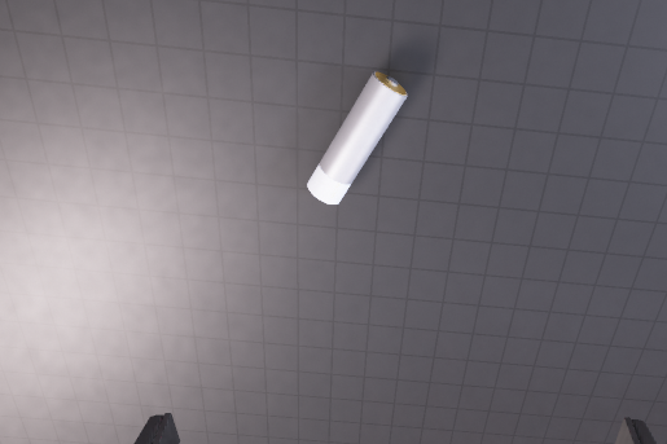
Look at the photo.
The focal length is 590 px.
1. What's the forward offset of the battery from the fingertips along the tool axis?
0.113 meters
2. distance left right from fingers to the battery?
0.016 meters left
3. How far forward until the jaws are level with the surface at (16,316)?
0.125 meters
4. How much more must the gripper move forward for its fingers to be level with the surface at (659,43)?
0.127 meters
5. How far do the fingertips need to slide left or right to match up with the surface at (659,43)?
0.090 meters right
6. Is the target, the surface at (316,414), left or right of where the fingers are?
left
